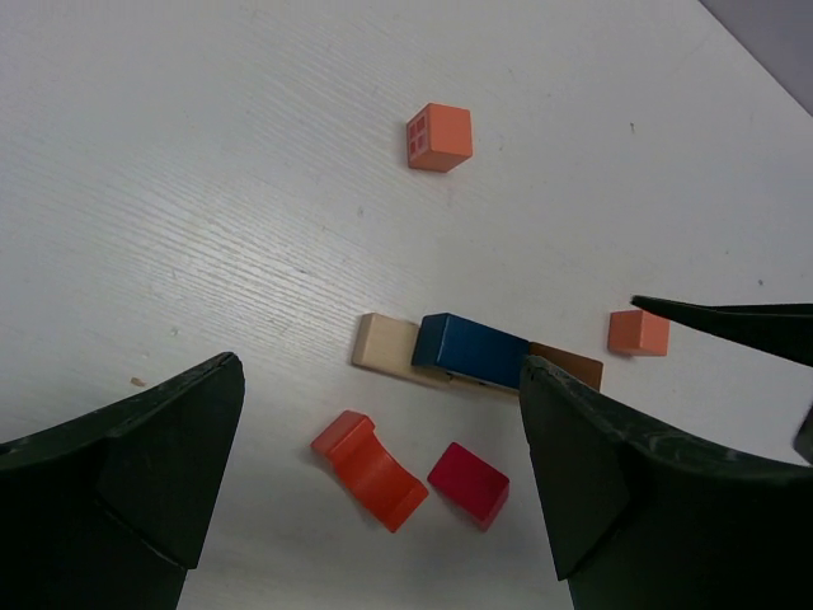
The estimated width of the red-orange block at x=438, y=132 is 0.040 m.
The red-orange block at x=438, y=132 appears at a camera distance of 0.295 m.
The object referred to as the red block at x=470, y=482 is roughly 0.045 m long.
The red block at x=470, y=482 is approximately 0.030 m in width.
